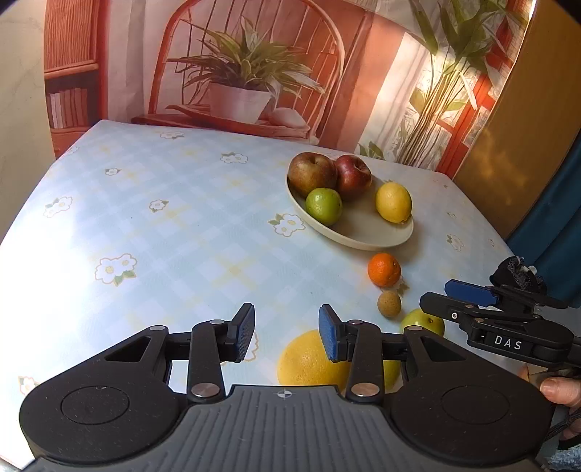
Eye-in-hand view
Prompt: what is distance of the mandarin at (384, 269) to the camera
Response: 0.283 m

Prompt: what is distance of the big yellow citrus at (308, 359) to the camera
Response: 0.170 m

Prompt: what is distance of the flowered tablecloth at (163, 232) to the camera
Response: 0.278 m

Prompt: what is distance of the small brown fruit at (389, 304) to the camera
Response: 0.261 m

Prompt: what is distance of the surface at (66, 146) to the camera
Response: 0.513 m

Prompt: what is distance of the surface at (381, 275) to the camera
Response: 0.284 m

